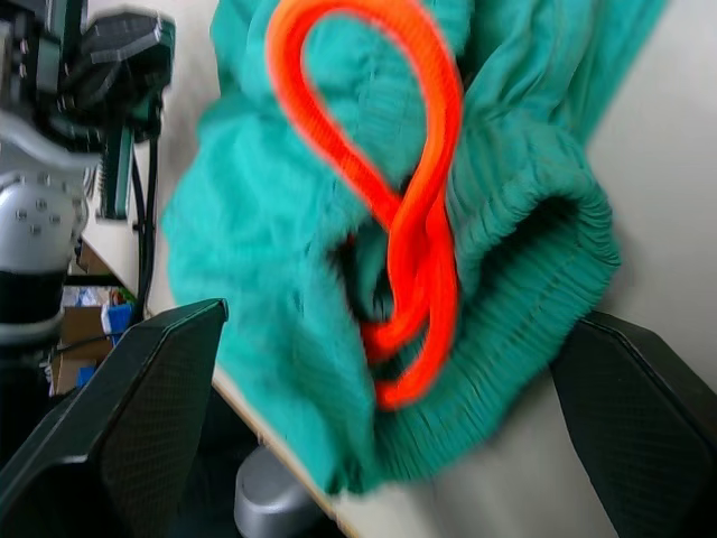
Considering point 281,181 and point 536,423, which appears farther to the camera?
point 281,181

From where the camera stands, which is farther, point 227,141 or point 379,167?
point 227,141

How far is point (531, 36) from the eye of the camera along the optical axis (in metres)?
0.084

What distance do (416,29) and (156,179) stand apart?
31.7 centimetres

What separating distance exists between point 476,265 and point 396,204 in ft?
0.061

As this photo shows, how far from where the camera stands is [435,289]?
0.271 feet

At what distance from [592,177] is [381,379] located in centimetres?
5.8

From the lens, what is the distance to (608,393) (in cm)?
7.6

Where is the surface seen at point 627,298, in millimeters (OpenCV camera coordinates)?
(52, 7, 83)

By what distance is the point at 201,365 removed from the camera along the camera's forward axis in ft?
0.275

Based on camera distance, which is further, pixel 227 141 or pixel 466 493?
pixel 227 141

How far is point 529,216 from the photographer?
0.272 feet

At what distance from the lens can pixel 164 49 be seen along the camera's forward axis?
0.578 ft

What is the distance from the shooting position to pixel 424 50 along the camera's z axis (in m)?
0.073

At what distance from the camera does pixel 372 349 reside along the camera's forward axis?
94mm

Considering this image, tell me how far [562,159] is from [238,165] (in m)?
0.110

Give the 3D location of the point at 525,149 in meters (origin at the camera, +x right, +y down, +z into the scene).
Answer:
(0.030, -0.021, 0.079)

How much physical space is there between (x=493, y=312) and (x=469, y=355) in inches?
0.42

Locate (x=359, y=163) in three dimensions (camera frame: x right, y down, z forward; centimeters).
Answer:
(0.0, -1.8, 8.0)

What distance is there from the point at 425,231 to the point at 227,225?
89mm

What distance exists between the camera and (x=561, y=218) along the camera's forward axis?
3.22 inches
